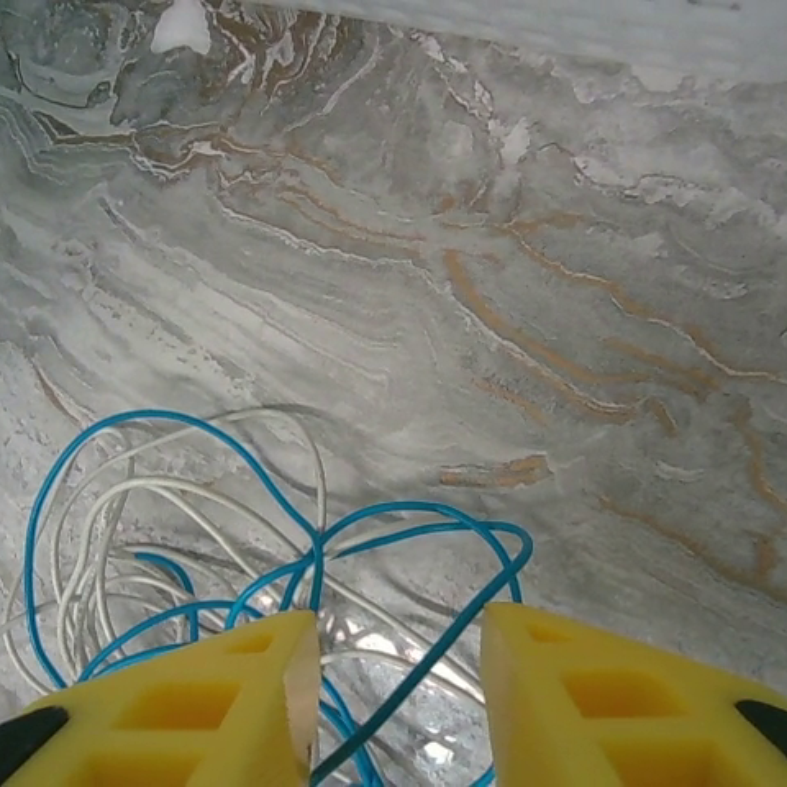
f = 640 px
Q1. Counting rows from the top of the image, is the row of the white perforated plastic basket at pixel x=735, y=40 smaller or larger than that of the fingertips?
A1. Smaller.

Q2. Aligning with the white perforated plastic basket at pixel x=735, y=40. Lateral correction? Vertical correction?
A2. Right by 2.5 inches, then up by 3.2 inches.

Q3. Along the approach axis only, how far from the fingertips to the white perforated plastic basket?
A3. 2.6 inches.

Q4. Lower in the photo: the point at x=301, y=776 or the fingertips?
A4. The point at x=301, y=776.

